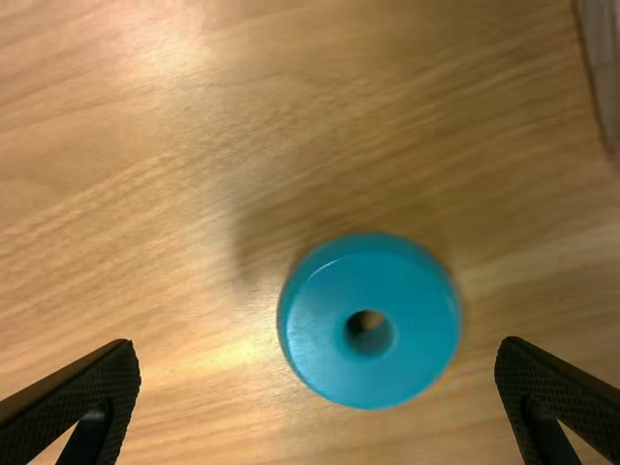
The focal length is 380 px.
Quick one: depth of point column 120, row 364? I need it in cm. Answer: 7.4 cm.
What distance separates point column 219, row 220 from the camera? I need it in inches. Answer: 5.5 in.
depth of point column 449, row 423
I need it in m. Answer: 0.153 m.
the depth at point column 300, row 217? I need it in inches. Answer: 5.4 in.
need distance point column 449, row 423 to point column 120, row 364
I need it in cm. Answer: 13.2 cm.
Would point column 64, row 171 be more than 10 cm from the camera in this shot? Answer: Yep.
